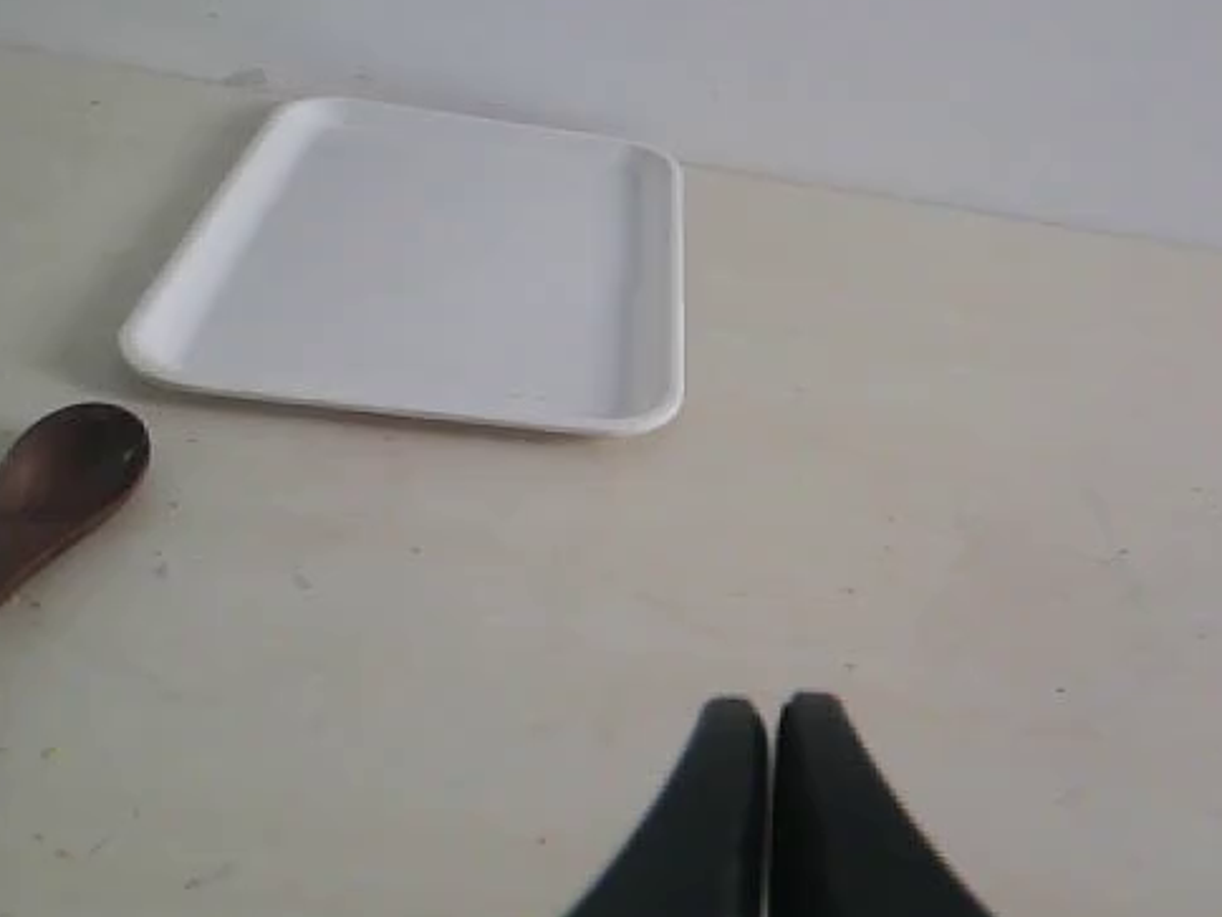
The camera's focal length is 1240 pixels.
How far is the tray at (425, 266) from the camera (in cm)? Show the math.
Physical span: about 19.8 cm
Edge pixels: (184, 235), (683, 293)
Apparent span = sqrt((683 - 184)^2 + (293 - 235)^2) = 502 px
Distance from the camera = focal length * physical span / apparent span = 1240 * 19.8 / 502 = 48.9 cm
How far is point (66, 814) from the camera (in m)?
0.296
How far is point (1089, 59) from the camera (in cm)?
63.1
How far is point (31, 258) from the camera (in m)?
0.481
